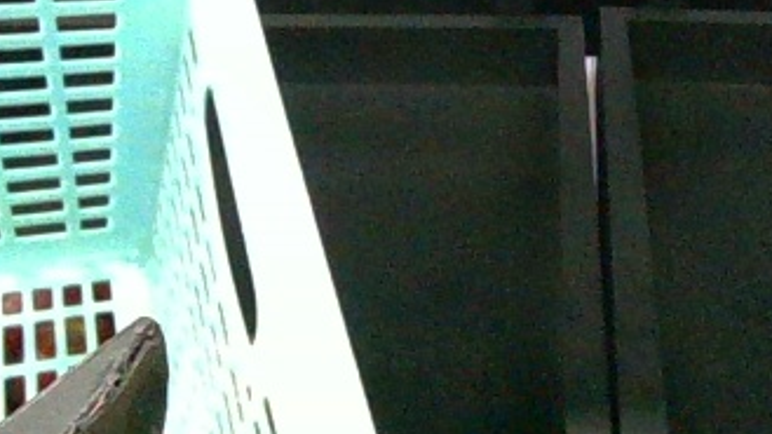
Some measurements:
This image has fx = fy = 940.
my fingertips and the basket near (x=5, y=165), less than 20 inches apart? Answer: yes
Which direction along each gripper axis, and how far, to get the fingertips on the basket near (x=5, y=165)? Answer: left 8.4 inches, down 5.5 inches, forward 10.7 inches
